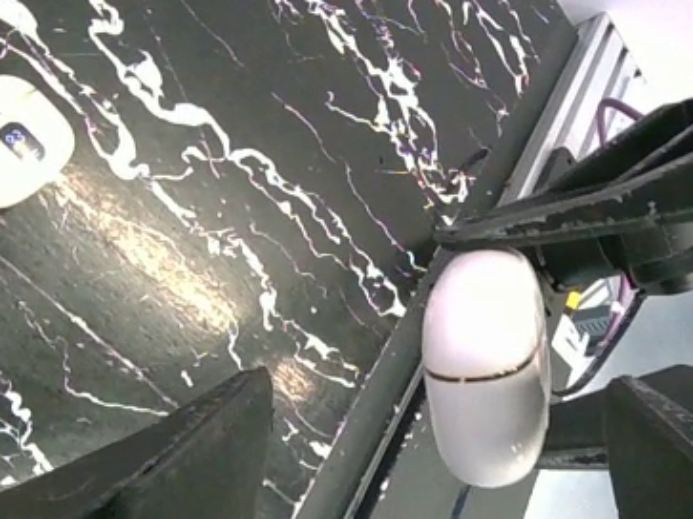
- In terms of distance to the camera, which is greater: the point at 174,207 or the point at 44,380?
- I'd go with the point at 174,207.
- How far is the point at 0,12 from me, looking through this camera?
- Close to 35.3cm.
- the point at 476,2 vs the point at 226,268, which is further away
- The point at 476,2, by depth.
